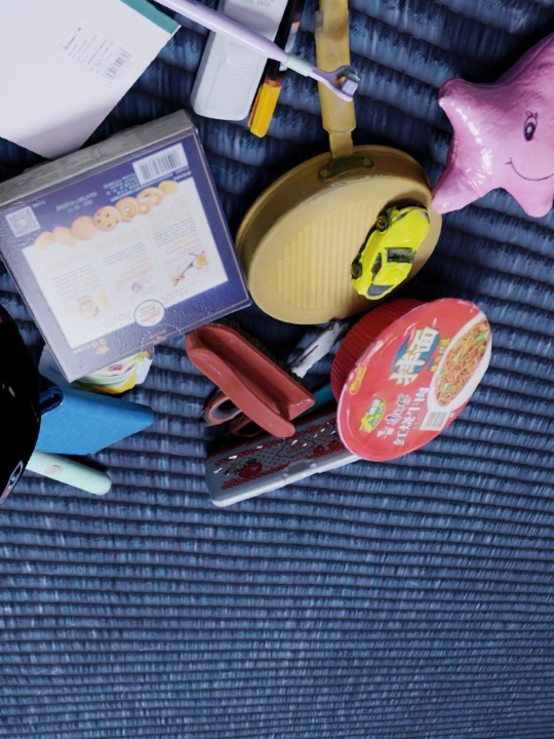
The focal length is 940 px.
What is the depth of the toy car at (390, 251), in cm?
84.9
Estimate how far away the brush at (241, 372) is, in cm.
93.2
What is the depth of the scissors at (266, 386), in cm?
99.6
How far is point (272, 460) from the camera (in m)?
1.03
